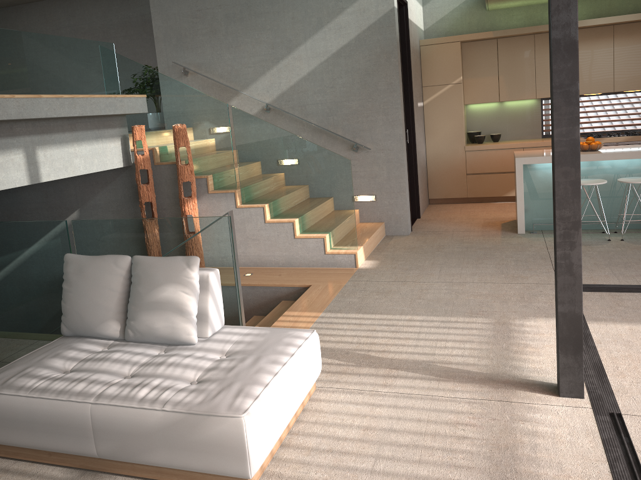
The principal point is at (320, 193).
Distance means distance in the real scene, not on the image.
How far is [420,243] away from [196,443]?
4446 mm

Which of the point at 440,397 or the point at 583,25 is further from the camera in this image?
the point at 583,25

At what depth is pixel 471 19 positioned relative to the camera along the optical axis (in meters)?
8.76

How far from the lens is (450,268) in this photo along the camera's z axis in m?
5.41

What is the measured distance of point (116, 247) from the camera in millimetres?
4069

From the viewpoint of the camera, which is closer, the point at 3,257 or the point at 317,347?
the point at 317,347

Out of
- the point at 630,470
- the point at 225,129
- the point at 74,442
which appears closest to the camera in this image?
the point at 630,470

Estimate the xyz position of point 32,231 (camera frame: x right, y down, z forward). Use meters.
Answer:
(-2.23, 0.29, 4.29)

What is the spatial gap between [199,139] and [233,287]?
2702 millimetres

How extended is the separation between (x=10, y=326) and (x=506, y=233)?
5.21m

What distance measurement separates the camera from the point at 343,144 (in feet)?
22.9

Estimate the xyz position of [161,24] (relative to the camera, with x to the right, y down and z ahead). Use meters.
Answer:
(-2.15, -2.30, 7.48)

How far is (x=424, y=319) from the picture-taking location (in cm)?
420

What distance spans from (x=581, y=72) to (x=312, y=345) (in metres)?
6.80

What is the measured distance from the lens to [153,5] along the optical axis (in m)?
7.47

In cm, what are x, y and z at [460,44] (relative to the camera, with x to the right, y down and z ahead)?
(210, -225, 831)

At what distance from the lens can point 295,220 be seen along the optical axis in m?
5.82

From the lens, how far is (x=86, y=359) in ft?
9.95

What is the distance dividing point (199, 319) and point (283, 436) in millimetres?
849

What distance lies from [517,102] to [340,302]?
5.52 metres

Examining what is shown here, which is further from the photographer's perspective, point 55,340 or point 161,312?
point 55,340

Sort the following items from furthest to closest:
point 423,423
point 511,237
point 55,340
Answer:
point 511,237 > point 55,340 > point 423,423

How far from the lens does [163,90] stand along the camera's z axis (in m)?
6.14
